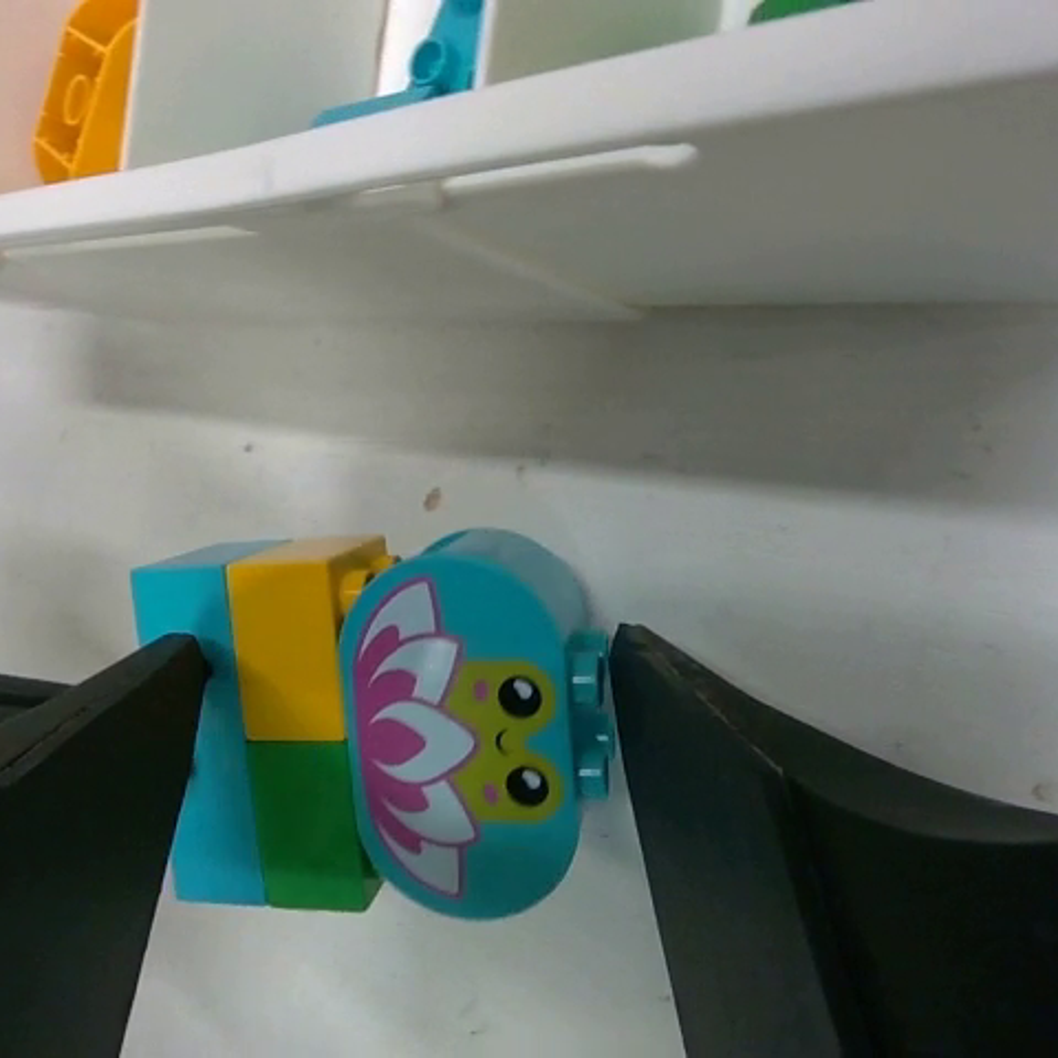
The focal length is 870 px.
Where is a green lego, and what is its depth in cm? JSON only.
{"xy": [316, 869], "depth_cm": 14.9}
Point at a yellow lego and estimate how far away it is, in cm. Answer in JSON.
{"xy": [292, 589], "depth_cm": 14.2}
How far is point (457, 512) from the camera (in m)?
0.195
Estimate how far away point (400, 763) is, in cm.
13.3
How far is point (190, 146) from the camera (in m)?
0.172
